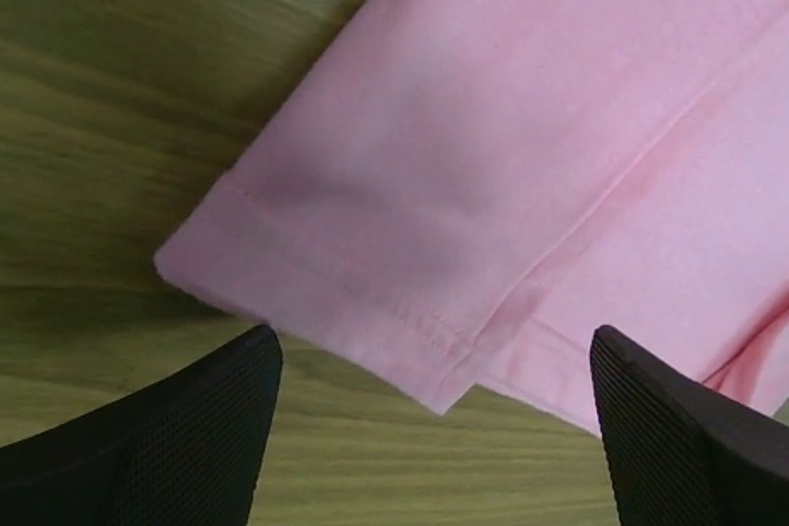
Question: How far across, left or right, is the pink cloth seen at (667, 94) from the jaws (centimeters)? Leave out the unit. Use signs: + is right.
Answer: 6.2

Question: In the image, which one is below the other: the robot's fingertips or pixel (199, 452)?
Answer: pixel (199, 452)

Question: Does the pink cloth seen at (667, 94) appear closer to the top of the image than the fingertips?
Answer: yes

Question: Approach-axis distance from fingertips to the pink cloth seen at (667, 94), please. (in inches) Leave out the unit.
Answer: 2.6

